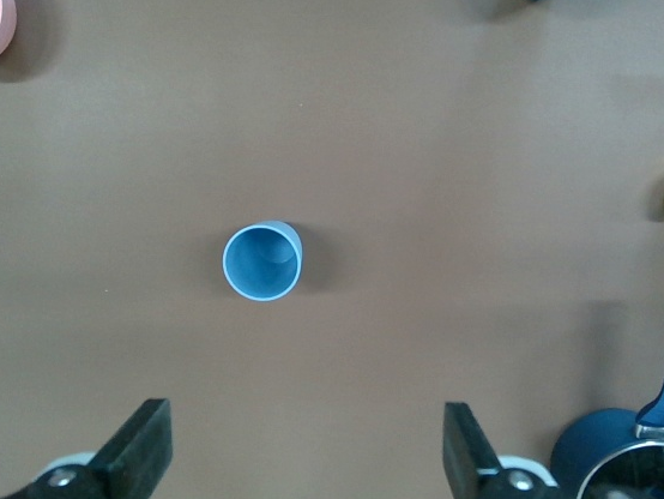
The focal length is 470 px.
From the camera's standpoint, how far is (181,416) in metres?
0.62

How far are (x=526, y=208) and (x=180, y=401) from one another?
505 mm

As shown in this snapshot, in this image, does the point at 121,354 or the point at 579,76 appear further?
the point at 121,354

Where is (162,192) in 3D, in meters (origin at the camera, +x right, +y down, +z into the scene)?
(-0.204, -0.069, 0.560)

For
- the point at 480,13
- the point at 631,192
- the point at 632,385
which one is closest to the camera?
the point at 480,13

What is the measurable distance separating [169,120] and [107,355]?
313mm

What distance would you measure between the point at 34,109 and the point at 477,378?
2.076ft

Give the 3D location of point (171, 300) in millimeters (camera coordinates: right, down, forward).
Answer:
(-201, 64, 588)

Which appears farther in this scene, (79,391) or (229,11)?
(79,391)

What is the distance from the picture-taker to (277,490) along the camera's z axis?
2.101 feet

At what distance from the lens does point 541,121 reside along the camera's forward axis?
1.730 ft

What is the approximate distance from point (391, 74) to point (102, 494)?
19.73 inches

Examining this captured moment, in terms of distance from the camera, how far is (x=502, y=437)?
2.008 feet

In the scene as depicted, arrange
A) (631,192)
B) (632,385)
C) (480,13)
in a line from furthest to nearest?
(632,385) > (631,192) > (480,13)

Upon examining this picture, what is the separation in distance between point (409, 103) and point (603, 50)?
225 mm

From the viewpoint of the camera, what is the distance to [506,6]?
1.651 feet

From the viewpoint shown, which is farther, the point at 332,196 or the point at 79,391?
the point at 79,391

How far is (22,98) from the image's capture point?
543 millimetres

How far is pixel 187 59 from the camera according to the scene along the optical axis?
0.53 meters

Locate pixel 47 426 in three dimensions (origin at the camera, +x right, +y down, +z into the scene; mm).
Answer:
(-384, 239, 631)

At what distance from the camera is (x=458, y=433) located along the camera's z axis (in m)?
0.13

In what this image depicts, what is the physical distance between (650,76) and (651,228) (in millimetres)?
177

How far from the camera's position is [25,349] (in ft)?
2.00
